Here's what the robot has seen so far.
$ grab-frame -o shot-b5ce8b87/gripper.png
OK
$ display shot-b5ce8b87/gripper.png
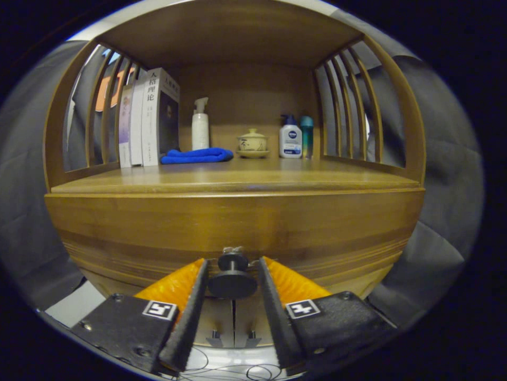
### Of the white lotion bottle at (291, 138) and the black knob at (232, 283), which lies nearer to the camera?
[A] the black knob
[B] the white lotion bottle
A

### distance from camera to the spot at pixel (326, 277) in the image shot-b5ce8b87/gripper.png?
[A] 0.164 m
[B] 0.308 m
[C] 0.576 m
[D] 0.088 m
A

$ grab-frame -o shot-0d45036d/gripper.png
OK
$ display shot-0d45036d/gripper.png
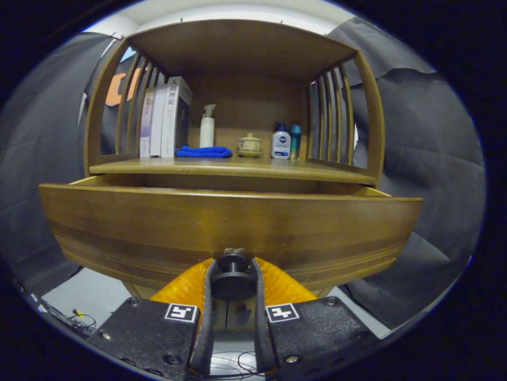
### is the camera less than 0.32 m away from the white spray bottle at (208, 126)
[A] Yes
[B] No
B

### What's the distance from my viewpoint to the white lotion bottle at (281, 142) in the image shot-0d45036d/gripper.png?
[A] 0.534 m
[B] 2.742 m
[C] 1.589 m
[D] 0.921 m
A

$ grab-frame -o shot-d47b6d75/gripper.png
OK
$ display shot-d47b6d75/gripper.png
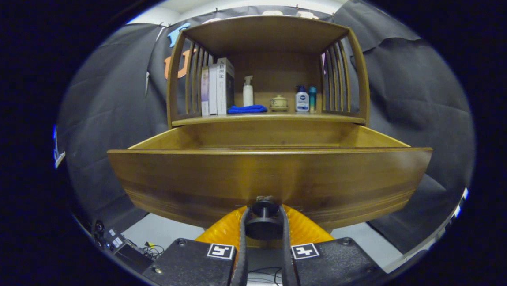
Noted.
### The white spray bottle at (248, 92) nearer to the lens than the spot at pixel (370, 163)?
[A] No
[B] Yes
A

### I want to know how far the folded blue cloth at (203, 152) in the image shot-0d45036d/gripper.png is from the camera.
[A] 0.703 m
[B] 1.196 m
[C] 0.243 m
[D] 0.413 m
D

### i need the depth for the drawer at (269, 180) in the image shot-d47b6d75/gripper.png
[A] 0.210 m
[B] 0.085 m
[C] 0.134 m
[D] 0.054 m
C

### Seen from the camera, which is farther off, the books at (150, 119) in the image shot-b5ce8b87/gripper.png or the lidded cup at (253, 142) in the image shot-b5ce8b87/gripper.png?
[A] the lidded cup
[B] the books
A

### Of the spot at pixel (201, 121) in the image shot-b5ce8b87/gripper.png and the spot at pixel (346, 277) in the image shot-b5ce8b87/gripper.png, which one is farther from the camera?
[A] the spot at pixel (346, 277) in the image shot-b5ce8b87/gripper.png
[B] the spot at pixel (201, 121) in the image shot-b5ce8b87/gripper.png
B

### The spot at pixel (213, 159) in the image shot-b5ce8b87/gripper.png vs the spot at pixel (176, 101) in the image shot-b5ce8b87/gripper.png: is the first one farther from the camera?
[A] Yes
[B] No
B

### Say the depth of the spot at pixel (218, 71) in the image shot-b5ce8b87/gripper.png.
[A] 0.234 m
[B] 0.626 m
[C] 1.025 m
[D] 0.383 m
D

